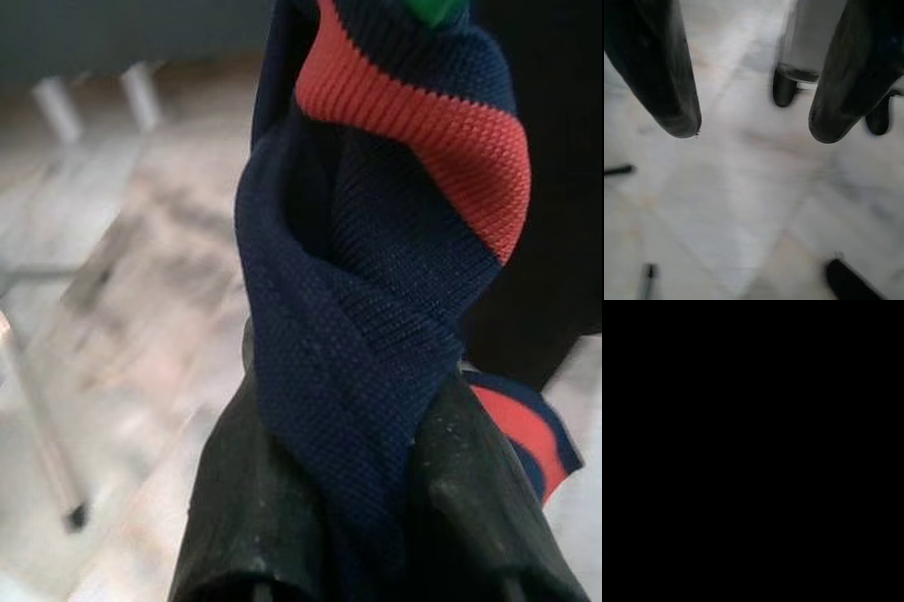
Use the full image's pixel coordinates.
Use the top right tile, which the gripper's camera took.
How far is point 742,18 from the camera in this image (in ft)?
1.986

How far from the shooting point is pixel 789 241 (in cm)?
60.2

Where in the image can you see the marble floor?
(739, 207)

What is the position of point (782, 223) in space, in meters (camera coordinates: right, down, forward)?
(0.069, 0.178, 0.602)

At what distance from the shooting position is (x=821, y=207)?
610mm

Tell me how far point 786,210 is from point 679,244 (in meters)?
0.269

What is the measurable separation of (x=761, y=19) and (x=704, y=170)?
0.392m

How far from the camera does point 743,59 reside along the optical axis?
60.5 cm

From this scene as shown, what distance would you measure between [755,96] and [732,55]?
0.369 feet

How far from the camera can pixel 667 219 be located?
0.591 meters

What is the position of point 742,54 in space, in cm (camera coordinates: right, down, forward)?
(-2.8, -23.0, 60.5)

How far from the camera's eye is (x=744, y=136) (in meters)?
0.606

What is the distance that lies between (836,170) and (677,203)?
1.294ft

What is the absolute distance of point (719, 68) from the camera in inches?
23.68

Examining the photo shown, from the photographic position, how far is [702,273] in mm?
588
